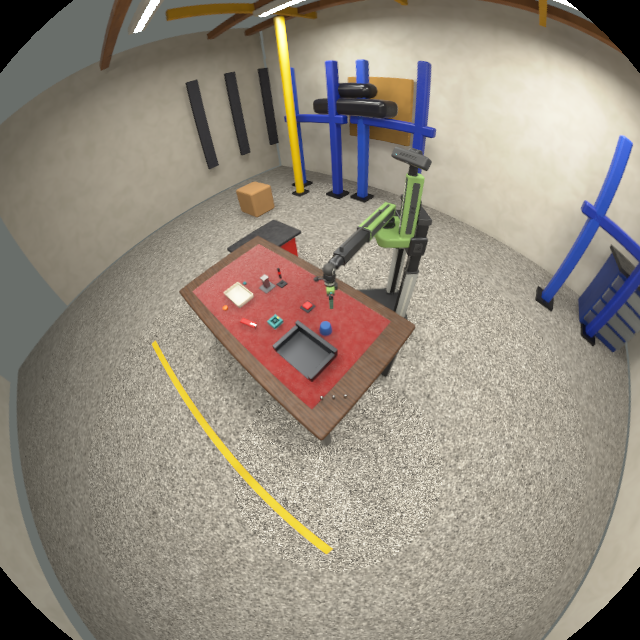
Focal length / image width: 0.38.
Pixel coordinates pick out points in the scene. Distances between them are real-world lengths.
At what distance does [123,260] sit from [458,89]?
7.47m

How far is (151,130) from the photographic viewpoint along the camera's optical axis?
10.609 ft

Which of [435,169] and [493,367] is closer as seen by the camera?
[493,367]

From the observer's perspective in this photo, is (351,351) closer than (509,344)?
Yes

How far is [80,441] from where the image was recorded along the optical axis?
1877 millimetres

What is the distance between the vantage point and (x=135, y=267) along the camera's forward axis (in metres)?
3.94

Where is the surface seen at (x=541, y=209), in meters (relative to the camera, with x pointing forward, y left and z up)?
(2.613, -3.776, 1.884)

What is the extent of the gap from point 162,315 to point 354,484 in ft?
10.78

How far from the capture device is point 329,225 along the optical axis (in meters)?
4.02

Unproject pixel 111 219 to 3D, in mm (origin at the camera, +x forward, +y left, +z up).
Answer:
(3717, 4686, 2259)

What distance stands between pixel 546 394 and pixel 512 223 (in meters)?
3.06

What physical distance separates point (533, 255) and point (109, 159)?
870.2 centimetres

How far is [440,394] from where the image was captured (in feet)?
7.14

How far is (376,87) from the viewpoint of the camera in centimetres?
273.4

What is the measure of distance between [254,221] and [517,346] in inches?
189.20

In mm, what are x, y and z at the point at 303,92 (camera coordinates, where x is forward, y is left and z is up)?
(4032, 397, 5468)

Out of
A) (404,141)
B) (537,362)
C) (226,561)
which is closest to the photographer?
(226,561)

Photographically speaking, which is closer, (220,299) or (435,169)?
(220,299)

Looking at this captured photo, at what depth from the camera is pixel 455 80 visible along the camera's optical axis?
211.3 cm

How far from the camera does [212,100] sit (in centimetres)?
373.6

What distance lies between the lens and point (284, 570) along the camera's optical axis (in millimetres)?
1279

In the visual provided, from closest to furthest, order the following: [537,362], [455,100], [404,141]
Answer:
[537,362] → [455,100] → [404,141]

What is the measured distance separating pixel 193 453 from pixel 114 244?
5169mm
